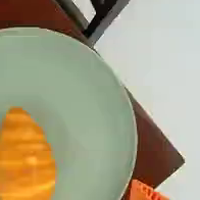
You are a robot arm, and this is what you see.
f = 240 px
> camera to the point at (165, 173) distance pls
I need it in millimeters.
313mm
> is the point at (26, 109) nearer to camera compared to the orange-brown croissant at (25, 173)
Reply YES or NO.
NO
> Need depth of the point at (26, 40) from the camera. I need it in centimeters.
28.4cm
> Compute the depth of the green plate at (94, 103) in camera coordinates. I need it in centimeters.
29.9cm
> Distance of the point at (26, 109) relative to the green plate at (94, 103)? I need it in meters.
0.081m
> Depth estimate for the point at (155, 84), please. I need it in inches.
45.0in
